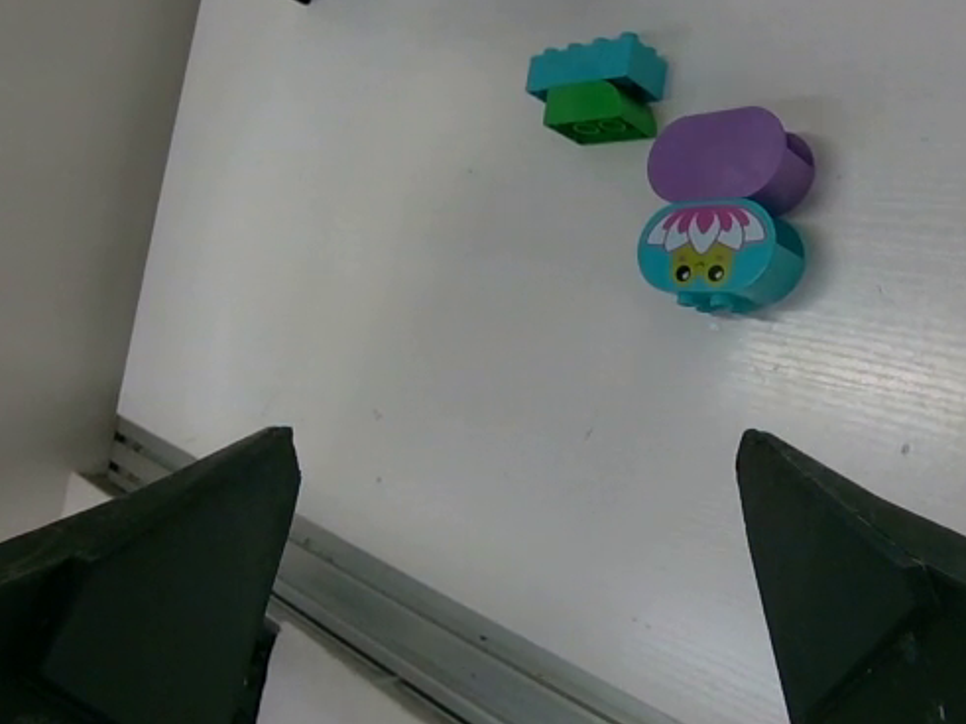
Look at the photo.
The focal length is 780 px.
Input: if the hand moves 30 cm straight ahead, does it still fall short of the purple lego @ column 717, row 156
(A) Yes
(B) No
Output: (B) No
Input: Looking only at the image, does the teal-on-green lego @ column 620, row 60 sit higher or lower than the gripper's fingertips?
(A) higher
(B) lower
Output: (A) higher
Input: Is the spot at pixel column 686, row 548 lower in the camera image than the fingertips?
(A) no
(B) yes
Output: (B) yes
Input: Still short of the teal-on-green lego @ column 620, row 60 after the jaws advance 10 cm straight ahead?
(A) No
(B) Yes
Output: (B) Yes
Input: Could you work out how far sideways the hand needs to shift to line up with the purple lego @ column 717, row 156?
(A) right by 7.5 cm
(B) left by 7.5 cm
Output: (A) right by 7.5 cm
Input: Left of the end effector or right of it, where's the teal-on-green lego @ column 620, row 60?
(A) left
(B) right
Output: (B) right
